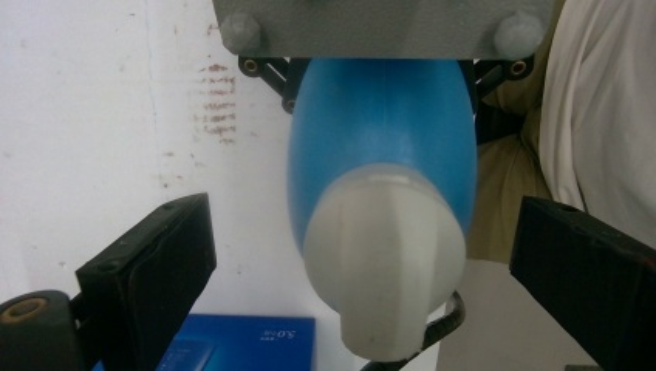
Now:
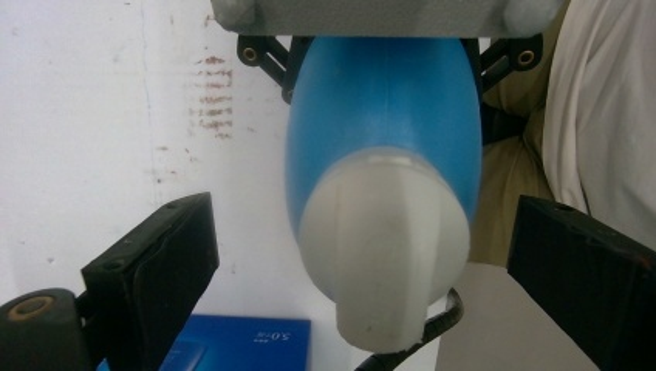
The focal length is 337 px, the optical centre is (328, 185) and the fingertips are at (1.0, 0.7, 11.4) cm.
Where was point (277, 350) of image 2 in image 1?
[283, 348]
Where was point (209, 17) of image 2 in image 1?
[212, 27]
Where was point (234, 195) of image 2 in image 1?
[238, 199]
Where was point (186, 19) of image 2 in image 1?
[189, 28]
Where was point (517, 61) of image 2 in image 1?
[510, 71]
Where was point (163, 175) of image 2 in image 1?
[169, 180]
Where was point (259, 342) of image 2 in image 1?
[265, 340]
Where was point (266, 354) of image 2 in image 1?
[273, 353]
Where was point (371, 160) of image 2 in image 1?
[371, 178]
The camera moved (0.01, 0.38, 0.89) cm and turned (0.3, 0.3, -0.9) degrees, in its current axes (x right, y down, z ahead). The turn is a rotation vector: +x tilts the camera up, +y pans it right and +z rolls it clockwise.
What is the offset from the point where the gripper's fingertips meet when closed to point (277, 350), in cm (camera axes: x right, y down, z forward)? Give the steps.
Same point in image 1: (283, 348)
Lens distortion: small
Corrected for the turn = (283, 348) rotated by (-0.3, -0.3, 0.9) degrees = (279, 350)
Parallax in x = 279 − 277 = 2 px, too small to triangulate
Depth by eye ≈ 30.6 cm
Right of the camera = (x − centre x) × depth / focal length = (277 − 328) × 30.6 / 337 = -4.6 cm
Down from the camera = (y − centre y) × depth / focal length = (350 − 185) × 30.6 / 337 = 15.0 cm
Offset = (right, down, depth) − fingertips = (-4.6, 15.0, 30.6) − (1.0, 0.7, 11.4) = (-5.6, 14.3, 19.2) cm
Between the fingers? no
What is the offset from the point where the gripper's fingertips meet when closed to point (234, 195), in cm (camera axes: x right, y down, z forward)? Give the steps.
Same point in image 1: (238, 199)
Lens distortion: small
Corrected for the turn = (238, 199) rotated by (-0.3, -0.3, 0.9) degrees = (236, 199)
Parallax in y = 199 − 195 = 4 px, too small to triangulate
Depth by eye ≈ 32.3 cm
Right of the camera = (x − centre x) × depth / focal length = (234 − 328) × 32.3 / 337 = -9.0 cm
Down from the camera = (y − centre y) × depth / focal length = (195 − 185) × 32.3 / 337 = 1.0 cm
Offset = (right, down, depth) − fingertips = (-9.0, 1.0, 32.3) − (1.0, 0.7, 11.4) = (-10.0, 0.3, 20.9) cm
Between the fingers? no
